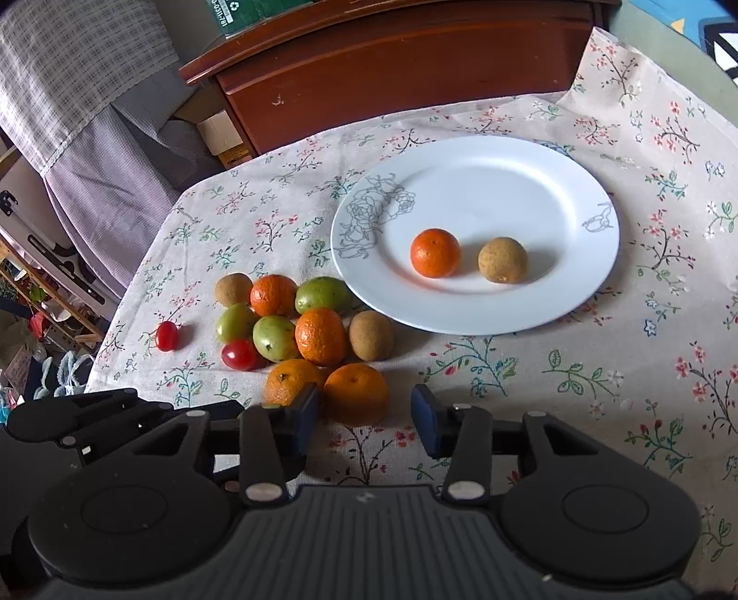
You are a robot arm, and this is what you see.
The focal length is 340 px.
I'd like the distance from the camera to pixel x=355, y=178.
30.7cm
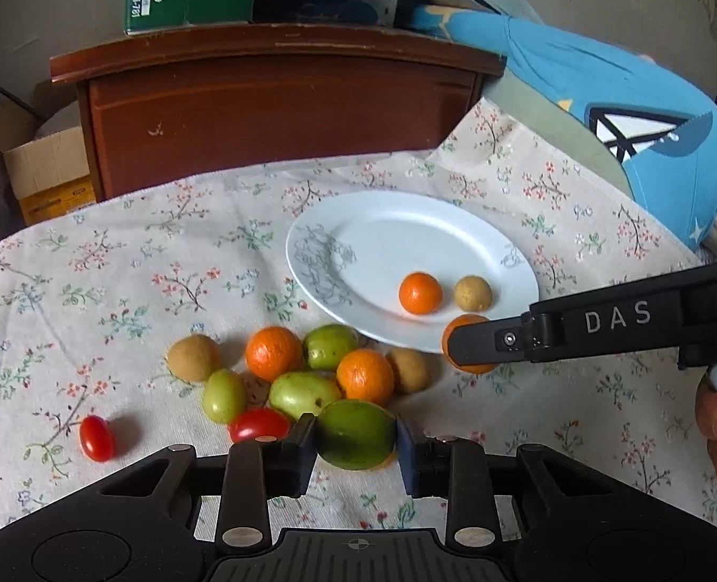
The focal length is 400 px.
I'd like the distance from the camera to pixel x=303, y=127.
39.4cm
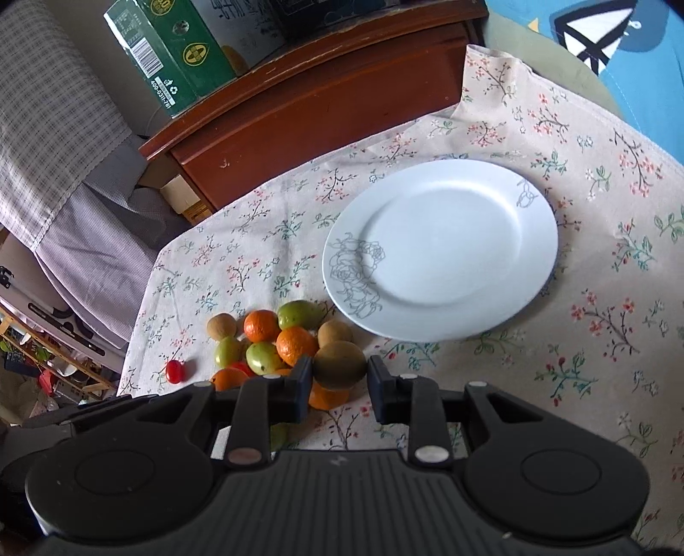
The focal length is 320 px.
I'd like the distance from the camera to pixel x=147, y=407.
7.1cm
